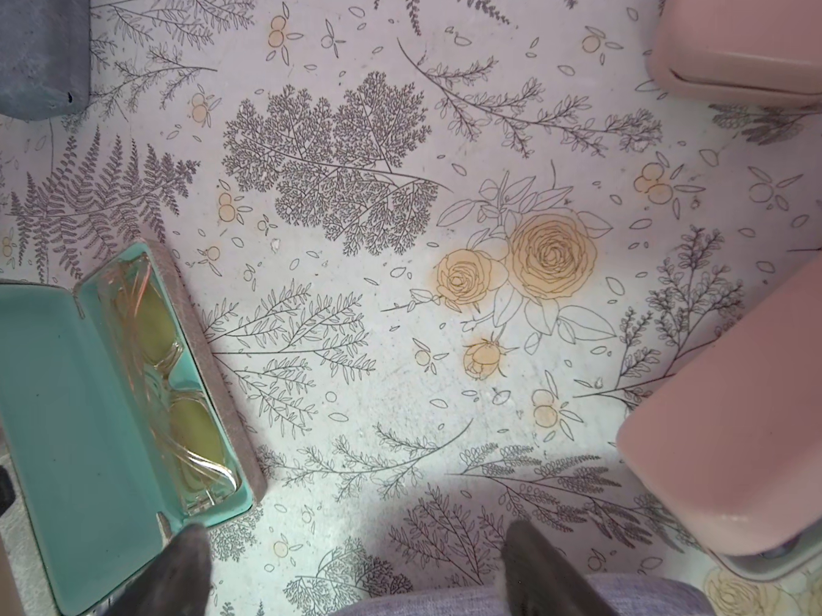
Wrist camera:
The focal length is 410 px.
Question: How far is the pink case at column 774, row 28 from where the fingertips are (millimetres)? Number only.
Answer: 251

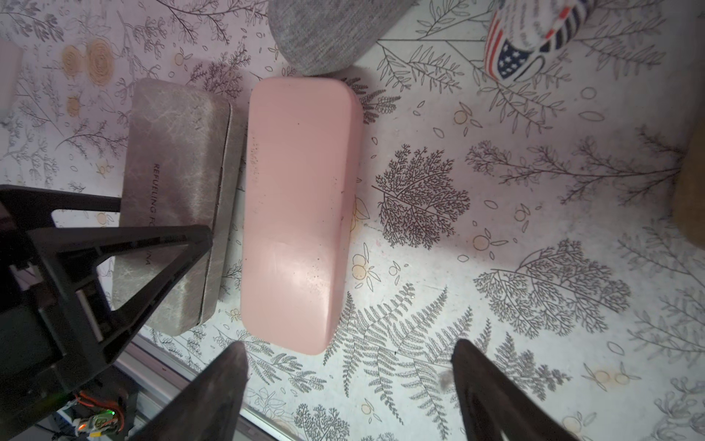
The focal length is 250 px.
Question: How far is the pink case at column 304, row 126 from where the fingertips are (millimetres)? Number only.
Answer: 117

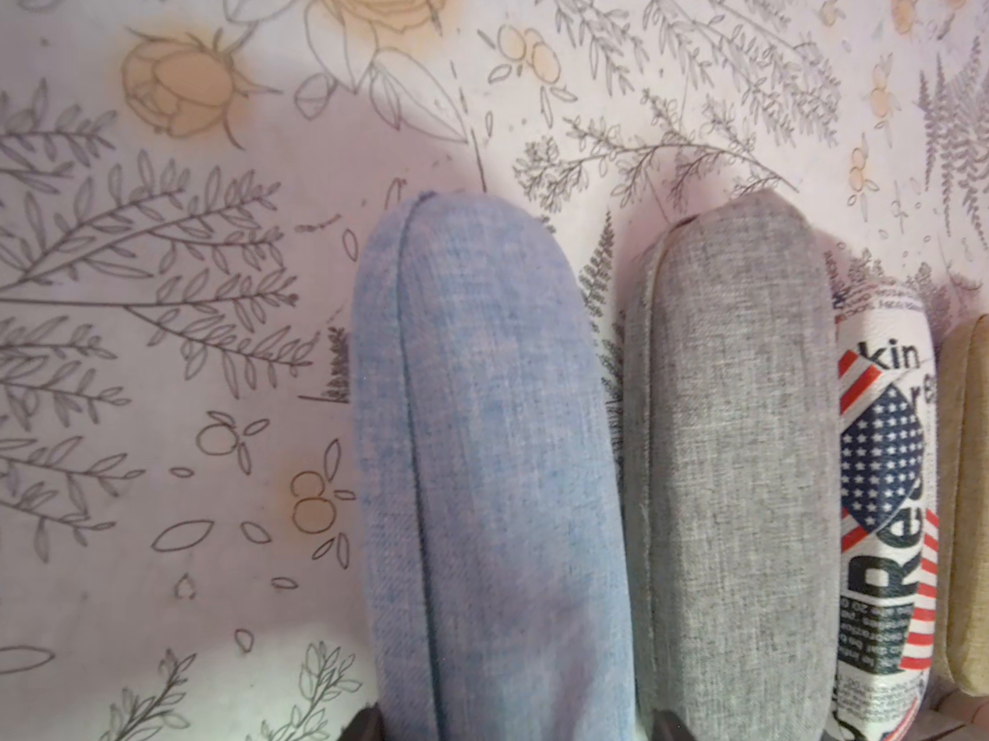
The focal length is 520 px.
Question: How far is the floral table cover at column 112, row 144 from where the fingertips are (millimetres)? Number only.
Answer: 129

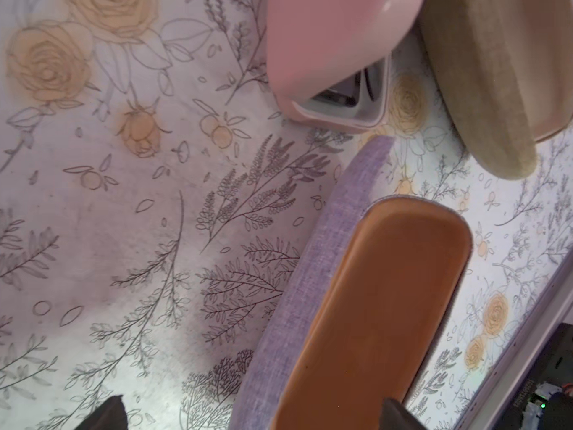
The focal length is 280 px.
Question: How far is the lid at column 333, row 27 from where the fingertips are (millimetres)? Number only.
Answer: 127

